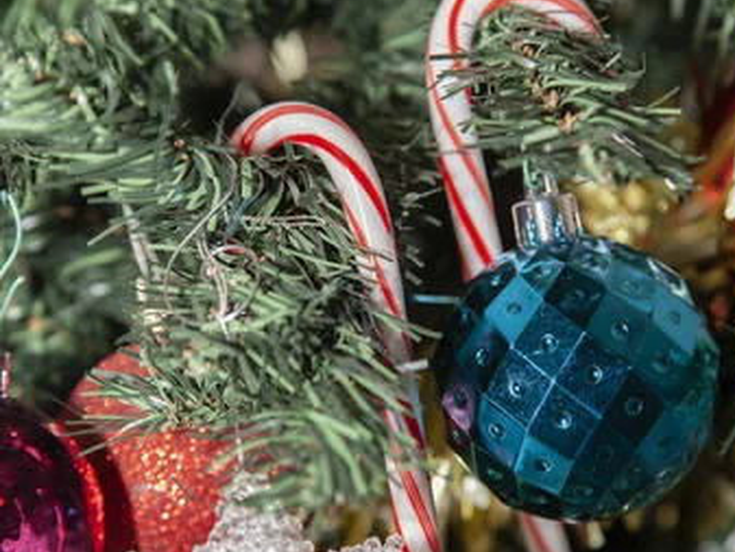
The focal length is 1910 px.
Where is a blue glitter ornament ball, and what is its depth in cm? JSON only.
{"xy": [579, 378], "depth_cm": 36.9}
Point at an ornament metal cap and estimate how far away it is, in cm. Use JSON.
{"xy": [546, 217], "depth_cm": 39.1}
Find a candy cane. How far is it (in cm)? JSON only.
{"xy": [408, 424], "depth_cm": 38.4}
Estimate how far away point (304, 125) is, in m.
0.38
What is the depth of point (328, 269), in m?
0.36
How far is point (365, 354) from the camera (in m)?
0.36
